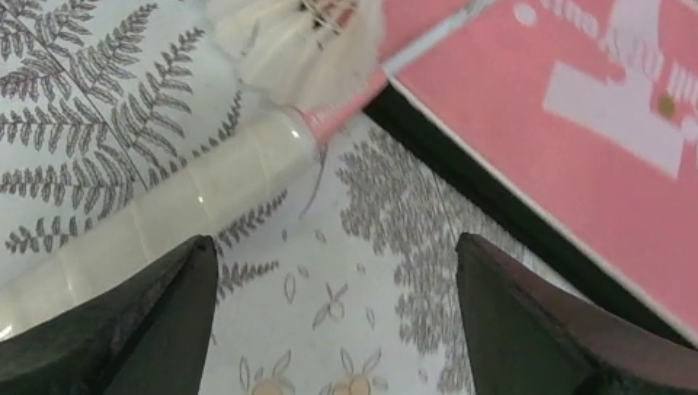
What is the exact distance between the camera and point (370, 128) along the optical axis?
0.869ft

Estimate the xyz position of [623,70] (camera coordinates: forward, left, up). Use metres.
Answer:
(0.303, -0.132, 0.062)

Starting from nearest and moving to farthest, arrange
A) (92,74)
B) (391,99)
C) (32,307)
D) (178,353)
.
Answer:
1. (178,353)
2. (32,307)
3. (92,74)
4. (391,99)

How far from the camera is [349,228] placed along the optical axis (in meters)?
0.26

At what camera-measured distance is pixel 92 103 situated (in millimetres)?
223

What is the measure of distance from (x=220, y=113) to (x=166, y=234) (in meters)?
0.06

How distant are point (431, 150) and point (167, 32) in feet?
0.39

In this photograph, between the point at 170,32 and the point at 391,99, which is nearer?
the point at 170,32

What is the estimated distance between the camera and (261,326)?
235 millimetres

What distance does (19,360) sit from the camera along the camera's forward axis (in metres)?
0.08

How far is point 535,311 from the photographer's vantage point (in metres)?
0.10

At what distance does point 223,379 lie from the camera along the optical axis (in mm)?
228

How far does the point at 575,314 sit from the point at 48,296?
0.508 ft

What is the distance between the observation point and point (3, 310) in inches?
7.19

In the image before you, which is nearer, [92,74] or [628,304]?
[92,74]

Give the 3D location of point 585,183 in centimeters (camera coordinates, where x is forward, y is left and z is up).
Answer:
(28.6, -10.7, 0.7)

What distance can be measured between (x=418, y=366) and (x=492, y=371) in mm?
146

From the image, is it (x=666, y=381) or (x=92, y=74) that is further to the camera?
(x=92, y=74)

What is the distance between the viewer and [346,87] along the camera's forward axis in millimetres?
234

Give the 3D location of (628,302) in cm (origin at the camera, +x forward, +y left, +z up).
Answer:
(29.4, -12.9, -4.8)

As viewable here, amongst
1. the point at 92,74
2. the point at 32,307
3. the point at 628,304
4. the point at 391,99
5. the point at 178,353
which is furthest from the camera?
the point at 628,304

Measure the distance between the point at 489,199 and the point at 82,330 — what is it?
0.699ft
